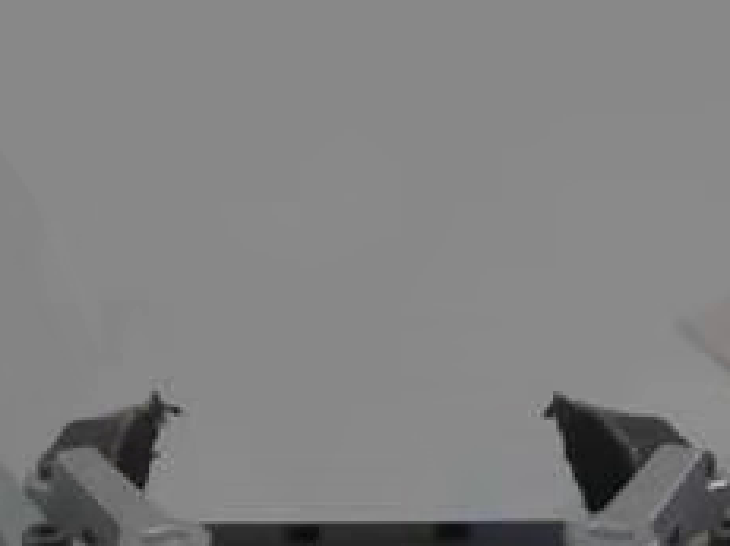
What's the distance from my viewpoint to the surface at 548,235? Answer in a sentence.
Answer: From where the picture was taken, the surface at 548,235 is about 64.8cm away.
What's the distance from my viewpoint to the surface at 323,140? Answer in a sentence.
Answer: From where the picture was taken, the surface at 323,140 is about 62.1cm away.
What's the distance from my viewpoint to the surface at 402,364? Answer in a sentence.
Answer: From where the picture was taken, the surface at 402,364 is about 66.5cm away.
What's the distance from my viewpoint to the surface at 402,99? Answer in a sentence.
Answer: From where the picture was taken, the surface at 402,99 is about 61.9cm away.
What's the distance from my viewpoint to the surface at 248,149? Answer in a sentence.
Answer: From where the picture was taken, the surface at 248,149 is about 61.9cm away.
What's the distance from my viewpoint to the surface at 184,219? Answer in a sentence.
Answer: From where the picture was taken, the surface at 184,219 is about 62.7cm away.
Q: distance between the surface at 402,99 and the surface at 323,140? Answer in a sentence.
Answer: In the real scene, the surface at 402,99 and the surface at 323,140 are separated by 5.3cm, point to point.
